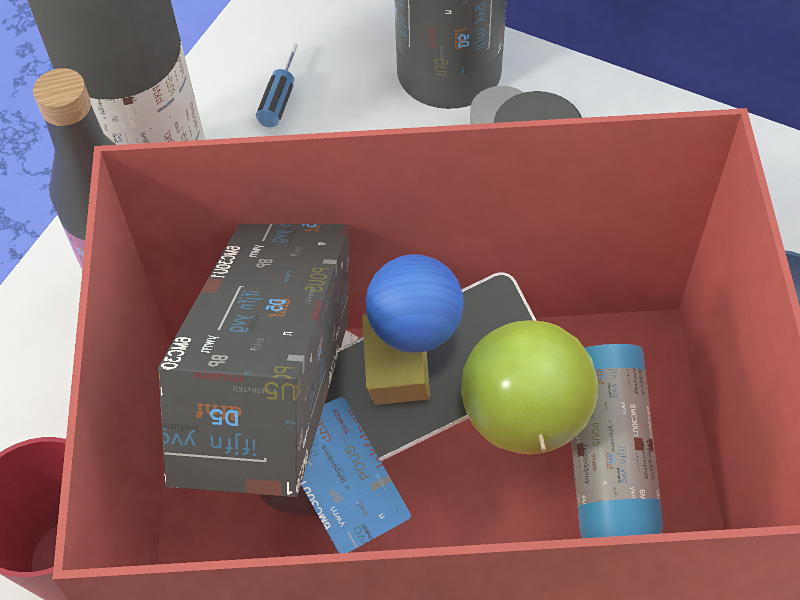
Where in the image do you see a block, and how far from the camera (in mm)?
[393, 371], 733 mm

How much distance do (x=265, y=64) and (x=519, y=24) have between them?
27.4cm

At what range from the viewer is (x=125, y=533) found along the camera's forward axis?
72.1cm

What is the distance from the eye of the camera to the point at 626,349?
29.99 inches

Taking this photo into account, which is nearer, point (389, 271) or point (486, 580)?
point (486, 580)

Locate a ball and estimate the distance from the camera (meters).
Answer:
(414, 303), 0.689 meters

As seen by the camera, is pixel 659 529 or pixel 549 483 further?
pixel 549 483

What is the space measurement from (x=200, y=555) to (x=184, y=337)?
227 millimetres

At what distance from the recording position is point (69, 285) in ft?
3.053

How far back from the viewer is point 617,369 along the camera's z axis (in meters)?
0.756

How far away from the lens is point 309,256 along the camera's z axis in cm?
74.1

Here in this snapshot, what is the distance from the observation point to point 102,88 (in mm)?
813

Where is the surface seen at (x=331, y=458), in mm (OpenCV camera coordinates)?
(-41, 96, 747)

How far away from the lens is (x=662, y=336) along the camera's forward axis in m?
0.892

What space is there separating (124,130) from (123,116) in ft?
0.048

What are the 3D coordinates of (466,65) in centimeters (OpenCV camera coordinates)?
(5.2, -18.4, 97.2)

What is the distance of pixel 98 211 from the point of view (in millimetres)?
701

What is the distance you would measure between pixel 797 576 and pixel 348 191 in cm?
33.9

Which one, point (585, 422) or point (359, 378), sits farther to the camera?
point (359, 378)
